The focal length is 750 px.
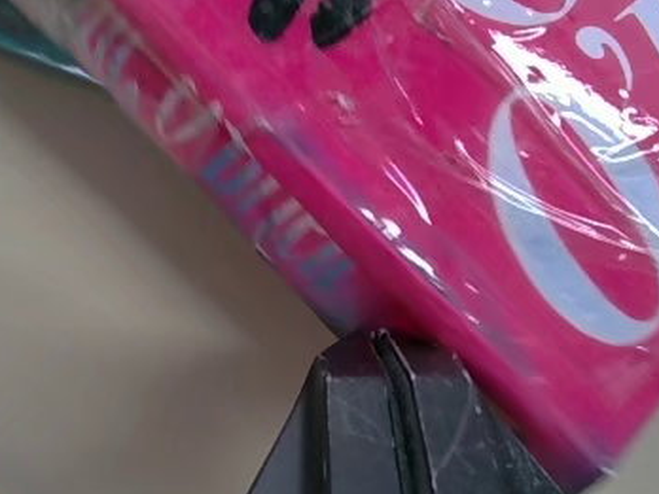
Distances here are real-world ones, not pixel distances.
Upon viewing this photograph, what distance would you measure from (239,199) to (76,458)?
50 millimetres

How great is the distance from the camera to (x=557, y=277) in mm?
102

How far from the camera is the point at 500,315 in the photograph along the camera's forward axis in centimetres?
9.6

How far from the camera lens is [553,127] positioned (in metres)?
0.111

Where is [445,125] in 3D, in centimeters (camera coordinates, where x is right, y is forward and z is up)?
(1.6, 10.4, 1.6)

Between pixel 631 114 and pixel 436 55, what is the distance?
0.033m

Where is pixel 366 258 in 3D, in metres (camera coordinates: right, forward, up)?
(0.005, 0.094, -0.002)

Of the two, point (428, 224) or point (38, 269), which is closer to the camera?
point (428, 224)

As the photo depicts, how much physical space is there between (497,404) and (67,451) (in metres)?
0.067

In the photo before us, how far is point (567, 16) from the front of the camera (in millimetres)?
120

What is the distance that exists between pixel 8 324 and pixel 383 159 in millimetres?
68

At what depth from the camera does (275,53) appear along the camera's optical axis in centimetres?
9.9

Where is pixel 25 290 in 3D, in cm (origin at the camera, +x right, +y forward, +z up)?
(-5.1, 12.4, -0.7)

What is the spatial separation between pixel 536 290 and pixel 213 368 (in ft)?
0.193

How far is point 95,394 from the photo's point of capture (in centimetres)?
12.0

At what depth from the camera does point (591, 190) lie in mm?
109

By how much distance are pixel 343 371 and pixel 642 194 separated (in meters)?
0.059

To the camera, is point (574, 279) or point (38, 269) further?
point (38, 269)

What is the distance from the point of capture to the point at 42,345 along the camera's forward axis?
0.121m

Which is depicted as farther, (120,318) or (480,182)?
(120,318)

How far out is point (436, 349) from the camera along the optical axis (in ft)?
0.302
